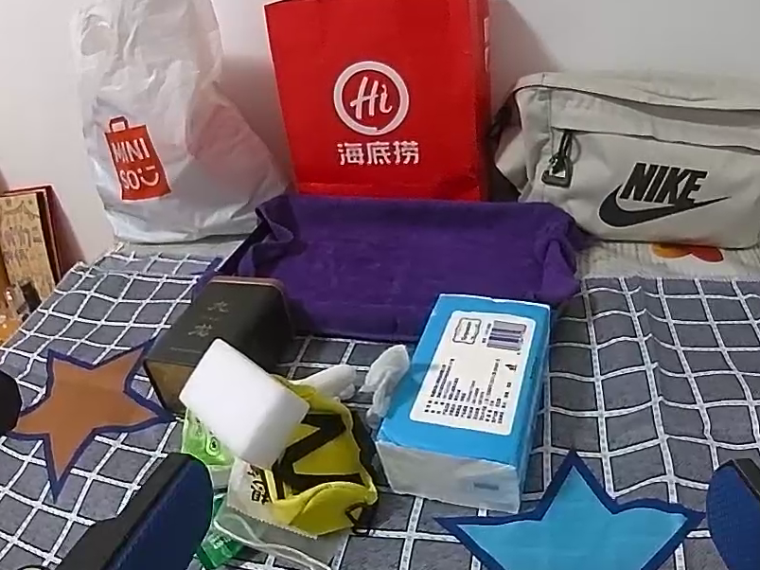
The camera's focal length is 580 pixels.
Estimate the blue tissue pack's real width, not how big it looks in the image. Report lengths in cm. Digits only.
9.3
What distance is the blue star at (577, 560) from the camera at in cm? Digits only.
32.1
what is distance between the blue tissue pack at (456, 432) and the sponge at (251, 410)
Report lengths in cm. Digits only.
12.3
